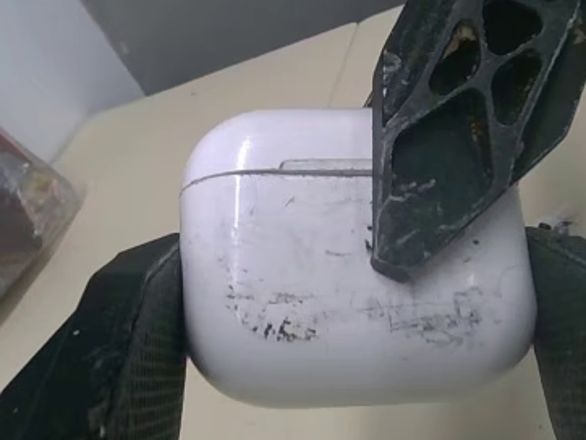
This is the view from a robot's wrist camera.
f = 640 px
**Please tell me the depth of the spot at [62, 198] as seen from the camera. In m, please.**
Roughly 0.549 m

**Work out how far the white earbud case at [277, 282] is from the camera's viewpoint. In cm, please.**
Roughly 8.5 cm

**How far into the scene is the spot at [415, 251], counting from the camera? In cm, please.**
Roughly 8.3 cm

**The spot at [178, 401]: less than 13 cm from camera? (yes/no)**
Yes

